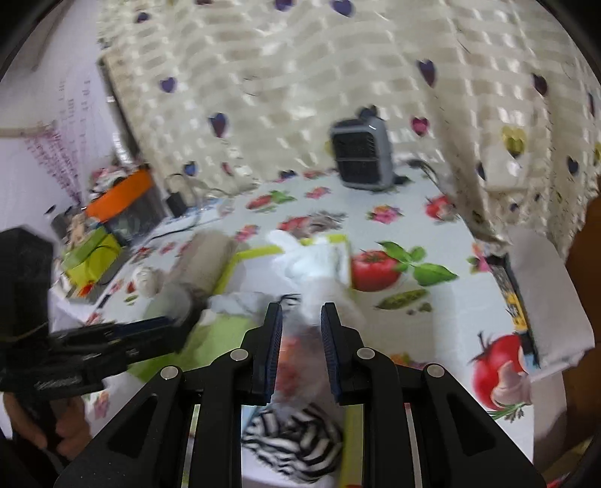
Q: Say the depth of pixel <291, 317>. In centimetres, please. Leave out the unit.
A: 18.4
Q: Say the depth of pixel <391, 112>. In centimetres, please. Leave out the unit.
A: 42.0
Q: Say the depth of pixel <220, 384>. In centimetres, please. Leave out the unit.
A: 6.2
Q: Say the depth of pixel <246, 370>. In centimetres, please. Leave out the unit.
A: 7.4
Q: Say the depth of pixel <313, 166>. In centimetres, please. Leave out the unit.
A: 55.3
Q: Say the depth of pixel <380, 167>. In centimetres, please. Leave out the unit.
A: 35.3
